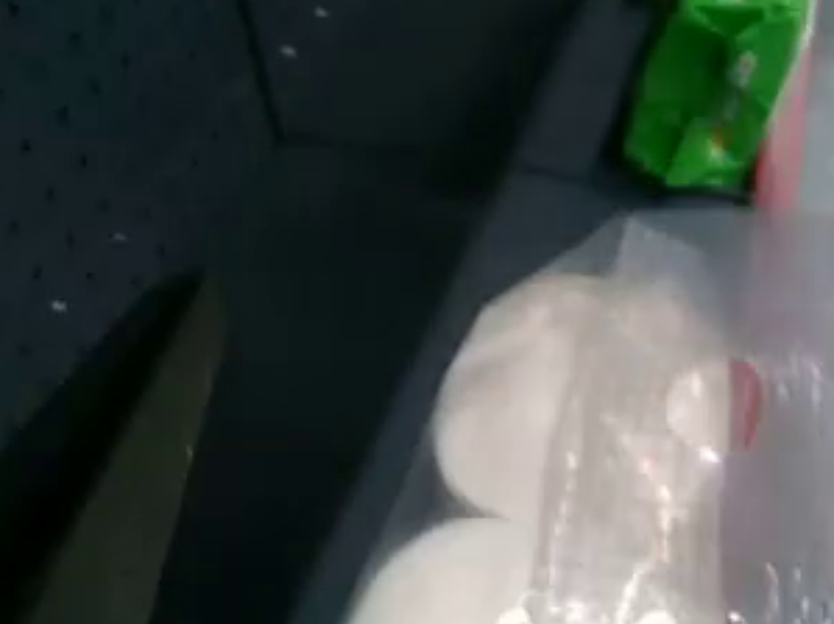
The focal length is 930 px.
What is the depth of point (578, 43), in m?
0.584
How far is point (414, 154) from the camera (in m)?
0.508
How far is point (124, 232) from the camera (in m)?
0.411
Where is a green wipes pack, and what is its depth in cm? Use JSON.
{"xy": [723, 51], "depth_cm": 45.3}
